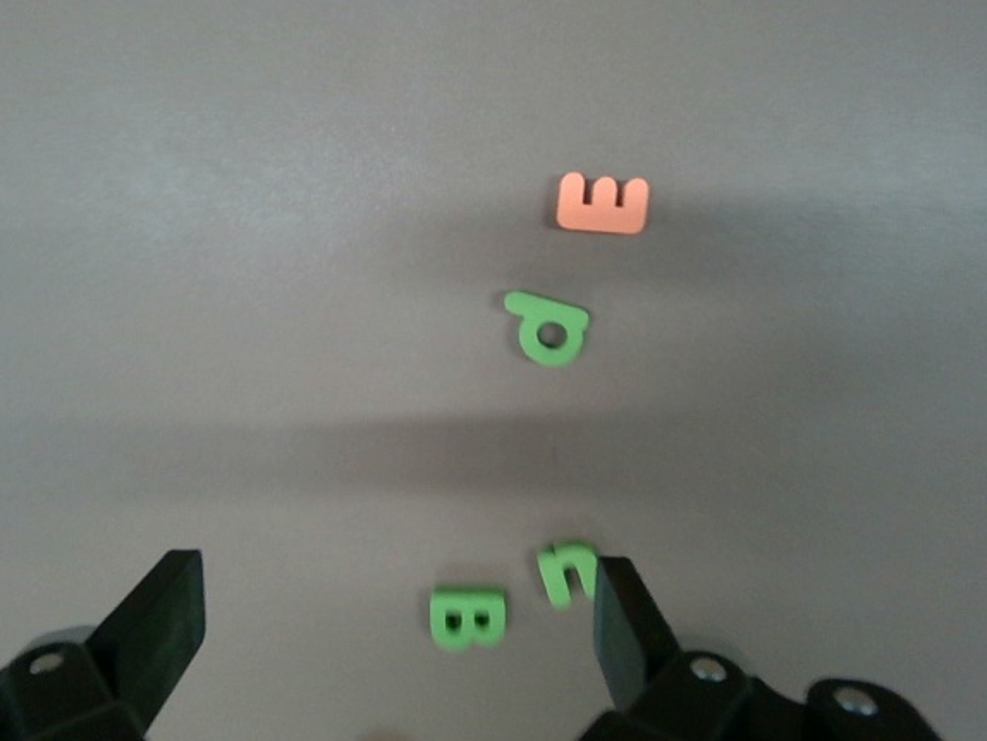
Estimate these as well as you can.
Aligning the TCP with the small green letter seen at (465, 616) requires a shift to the right.
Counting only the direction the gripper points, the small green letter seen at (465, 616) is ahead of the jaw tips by 0.107 metres.
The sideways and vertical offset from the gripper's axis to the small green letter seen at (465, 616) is 0.020 metres to the right and 0.064 metres down.
